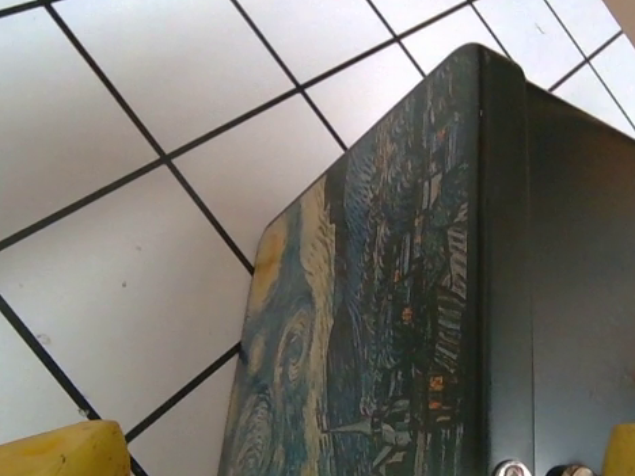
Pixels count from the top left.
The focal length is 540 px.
Of the two, pixel column 181, row 14 and pixel column 242, row 357, which is closest to the camera?
A. pixel column 242, row 357
B. pixel column 181, row 14
A
Give me the range from the camera to pixel column 278, row 155.
A. 0.19 m
B. 0.32 m
B
If I drew a straight line from pixel column 217, row 320 to pixel column 322, row 216, how long would it be?
A. 0.09 m
B. 0.03 m
C. 0.05 m
D. 0.16 m
A
How far do you reckon pixel column 181, row 14 is from pixel column 278, row 155?
A. 0.21 m
B. 0.10 m
B
